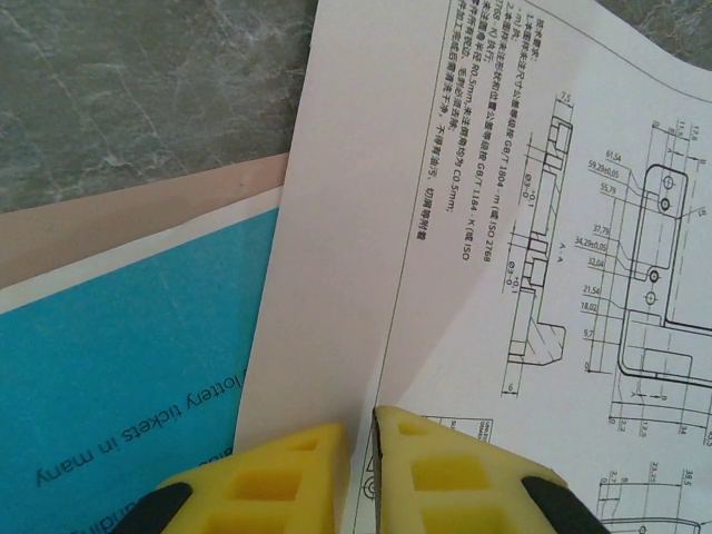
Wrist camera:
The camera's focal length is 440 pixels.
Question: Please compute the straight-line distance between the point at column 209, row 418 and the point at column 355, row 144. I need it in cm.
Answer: Looks like 6.2 cm.

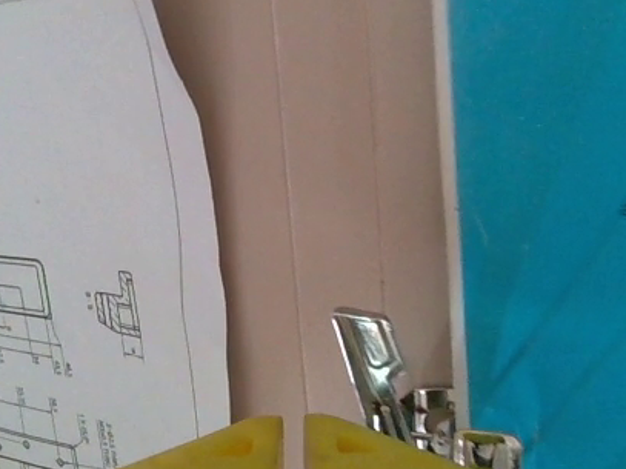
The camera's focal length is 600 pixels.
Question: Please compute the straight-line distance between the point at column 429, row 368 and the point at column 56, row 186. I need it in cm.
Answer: Looks like 10.7 cm.

